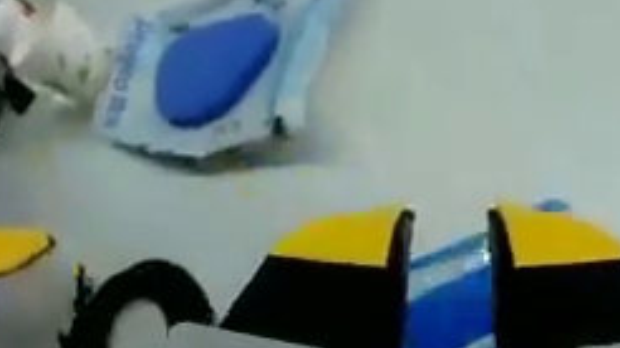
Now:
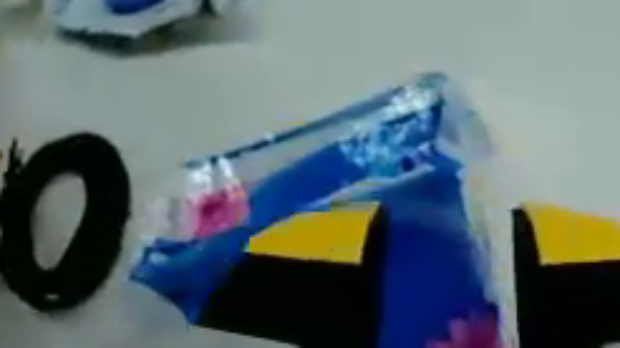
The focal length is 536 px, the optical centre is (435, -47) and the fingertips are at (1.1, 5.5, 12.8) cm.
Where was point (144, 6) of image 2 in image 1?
[206, 121]
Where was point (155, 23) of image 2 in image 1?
[221, 145]
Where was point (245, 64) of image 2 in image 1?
[328, 190]
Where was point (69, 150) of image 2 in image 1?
[141, 276]
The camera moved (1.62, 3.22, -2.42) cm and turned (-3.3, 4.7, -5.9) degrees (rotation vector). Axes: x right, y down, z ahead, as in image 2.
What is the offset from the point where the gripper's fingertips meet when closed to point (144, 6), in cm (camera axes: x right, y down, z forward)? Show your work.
Same point in image 1: (206, 121)
Lens distortion: too large to triangulate
Depth by eye ≈ 28.7 cm
Right of the camera ≈ -17.4 cm
Down from the camera ≈ 3.2 cm
From the fingertips = (right, down, depth) − fingertips = (-17.4, 3.2, 28.7) − (1.1, 5.5, 12.8) = (-18.5, -2.3, 15.9) cm
Between the fingers? no
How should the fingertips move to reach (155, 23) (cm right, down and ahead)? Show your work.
Same point in image 1: (221, 145)
Lens distortion: too large to triangulate
Depth by eye ≈ 26.3 cm
Right of the camera ≈ -15.3 cm
Down from the camera ≈ 3.8 cm
From the fingertips = (right, down, depth) − fingertips = (-15.3, 3.8, 26.3) − (1.1, 5.5, 12.8) = (-16.4, -1.7, 13.5) cm
Between the fingers? no
